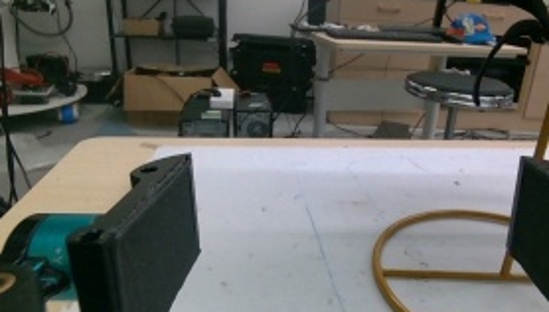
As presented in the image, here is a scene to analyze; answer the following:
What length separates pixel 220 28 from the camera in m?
3.143

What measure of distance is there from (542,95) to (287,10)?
6.247ft

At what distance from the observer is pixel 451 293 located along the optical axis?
0.233 metres

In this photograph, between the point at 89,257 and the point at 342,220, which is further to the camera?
the point at 342,220

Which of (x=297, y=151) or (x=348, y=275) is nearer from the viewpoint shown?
(x=348, y=275)

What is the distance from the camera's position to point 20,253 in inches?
3.06

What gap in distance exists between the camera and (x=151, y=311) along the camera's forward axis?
80 millimetres

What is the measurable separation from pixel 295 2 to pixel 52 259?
129.85 inches

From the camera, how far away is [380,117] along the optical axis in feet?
9.142

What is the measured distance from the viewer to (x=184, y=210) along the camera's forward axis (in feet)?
0.317

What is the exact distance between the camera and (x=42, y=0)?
2.606 metres

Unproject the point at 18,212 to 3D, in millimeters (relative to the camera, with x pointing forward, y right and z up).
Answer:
(355, -201, -45)

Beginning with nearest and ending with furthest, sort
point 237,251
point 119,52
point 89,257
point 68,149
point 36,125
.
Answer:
point 89,257 → point 237,251 → point 68,149 → point 36,125 → point 119,52

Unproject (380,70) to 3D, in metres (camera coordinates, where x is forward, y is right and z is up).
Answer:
(2.674, 0.673, 0.544)

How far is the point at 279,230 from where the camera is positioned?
0.296 m

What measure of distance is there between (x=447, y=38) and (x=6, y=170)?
78.13 inches

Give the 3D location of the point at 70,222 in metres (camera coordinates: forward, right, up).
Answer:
(0.082, -0.037, -0.012)

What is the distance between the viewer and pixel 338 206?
0.331m

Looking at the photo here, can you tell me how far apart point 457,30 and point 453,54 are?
0.837 ft

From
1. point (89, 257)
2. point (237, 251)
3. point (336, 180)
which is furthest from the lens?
point (336, 180)

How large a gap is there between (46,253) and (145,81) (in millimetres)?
2632

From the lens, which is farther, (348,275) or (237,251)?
(237,251)
